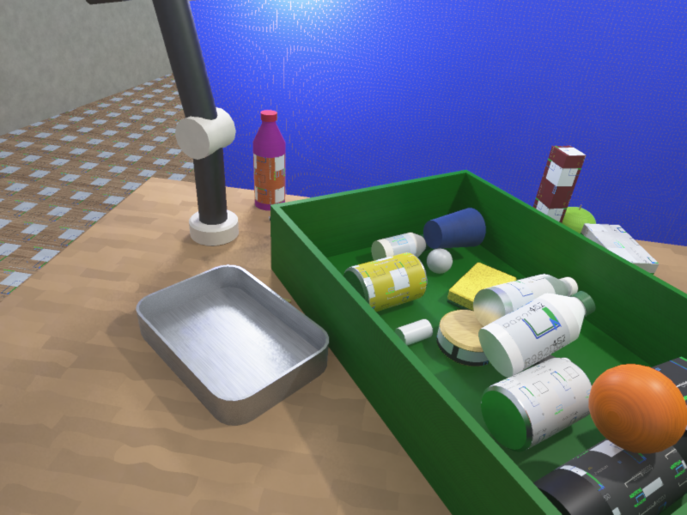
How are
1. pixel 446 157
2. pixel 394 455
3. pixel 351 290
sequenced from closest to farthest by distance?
1. pixel 394 455
2. pixel 351 290
3. pixel 446 157

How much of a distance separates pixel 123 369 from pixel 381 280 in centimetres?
35.8

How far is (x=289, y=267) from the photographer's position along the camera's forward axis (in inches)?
29.10

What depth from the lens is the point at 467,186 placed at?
924 mm

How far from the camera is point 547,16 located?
1057mm

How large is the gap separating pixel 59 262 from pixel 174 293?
24.2 centimetres

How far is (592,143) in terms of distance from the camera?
1184 millimetres

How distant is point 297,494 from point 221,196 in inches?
20.38

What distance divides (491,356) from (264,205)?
1.841 ft

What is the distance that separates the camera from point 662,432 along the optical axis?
1.404 feet

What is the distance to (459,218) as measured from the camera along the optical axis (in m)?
0.828

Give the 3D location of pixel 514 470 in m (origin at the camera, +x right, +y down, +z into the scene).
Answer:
(0.139, 0.173, 0.396)

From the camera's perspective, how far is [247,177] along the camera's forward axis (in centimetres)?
137.0

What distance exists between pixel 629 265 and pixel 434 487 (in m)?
0.417

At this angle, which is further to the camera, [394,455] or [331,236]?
[331,236]

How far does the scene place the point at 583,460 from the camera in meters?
0.467

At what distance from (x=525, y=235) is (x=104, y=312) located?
0.674 meters

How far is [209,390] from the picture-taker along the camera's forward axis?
0.542 metres

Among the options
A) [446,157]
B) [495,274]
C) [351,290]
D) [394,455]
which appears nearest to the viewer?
[394,455]

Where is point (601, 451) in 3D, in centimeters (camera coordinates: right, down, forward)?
(25.2, 18.9, 47.6)

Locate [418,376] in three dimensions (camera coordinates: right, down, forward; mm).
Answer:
(74, 118, 484)

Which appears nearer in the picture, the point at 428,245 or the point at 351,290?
the point at 351,290

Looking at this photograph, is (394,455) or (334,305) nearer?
(394,455)
